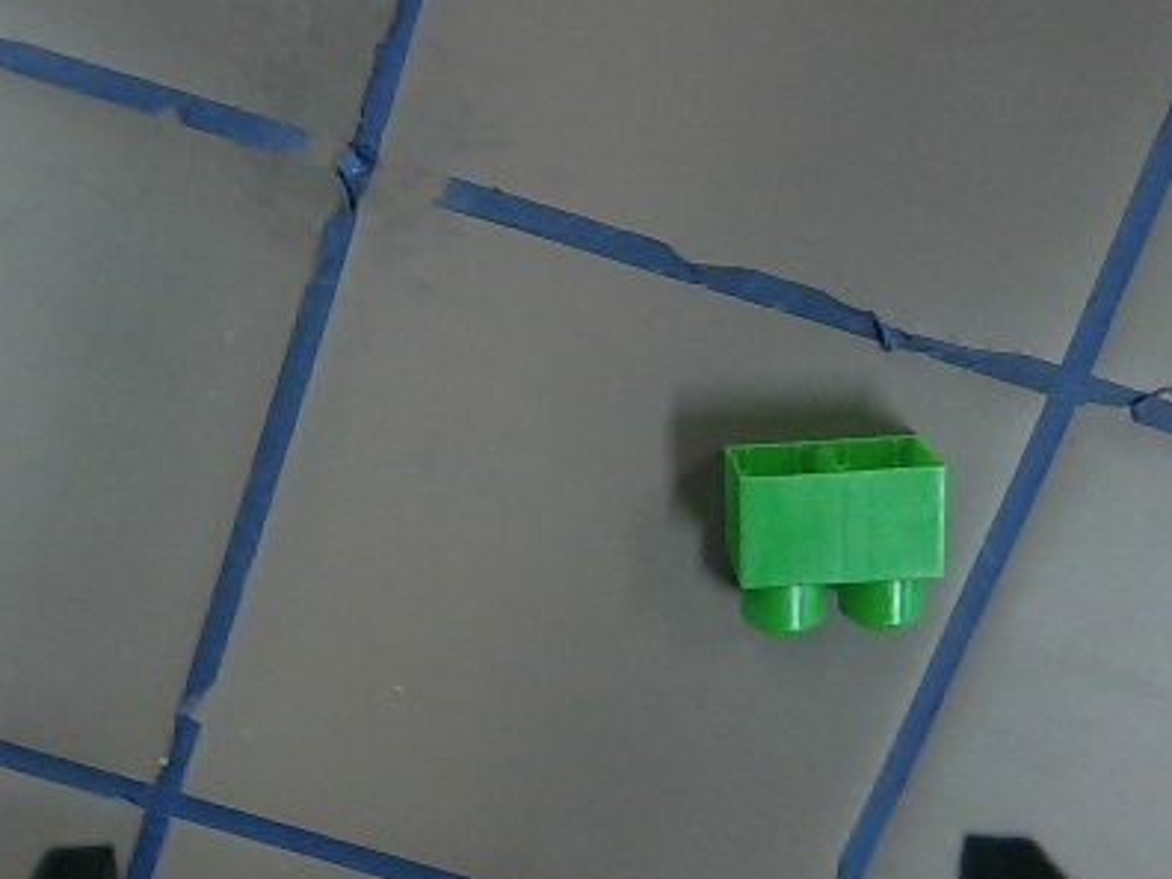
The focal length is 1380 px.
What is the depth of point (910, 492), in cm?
41.7
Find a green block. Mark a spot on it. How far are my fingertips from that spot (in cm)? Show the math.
Where the fingertips would meet: pixel (530, 874), depth ≈ 16.0 cm
Green block: pixel (836, 531), depth ≈ 42.1 cm
Forward = object depth - fingertip depth = 42.1 - 16.0 = 26.1 cm
Right of the fingertips ≈ 11.2 cm
Down from the fingertips ≈ -1.1 cm
Total distance = sqrt(forward^2 + right^2 + down^2) = sqrt(26.1^2 + 11.2^2 + (-1.1)^2) = 28.4 cm
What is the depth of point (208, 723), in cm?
48.5
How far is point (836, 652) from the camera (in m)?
0.467
